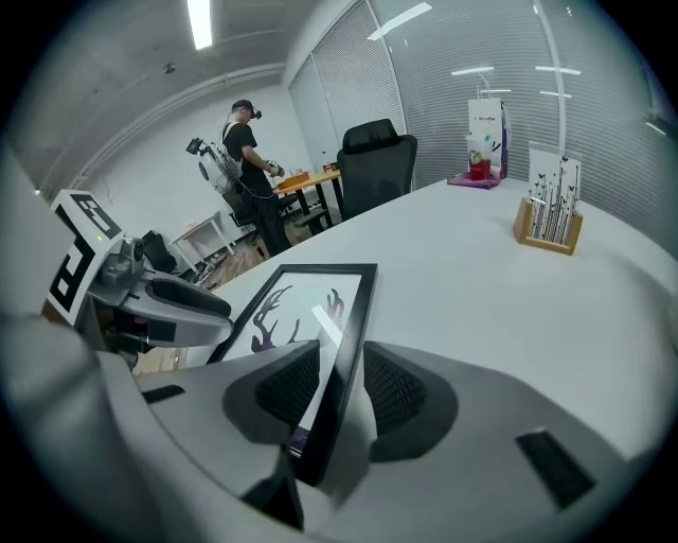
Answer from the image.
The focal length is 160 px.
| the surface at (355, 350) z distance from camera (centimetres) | 12 |
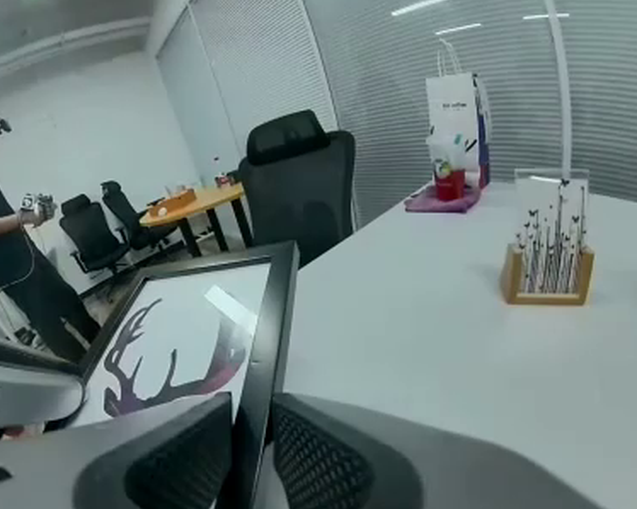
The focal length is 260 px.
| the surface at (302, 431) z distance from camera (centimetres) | 8 |
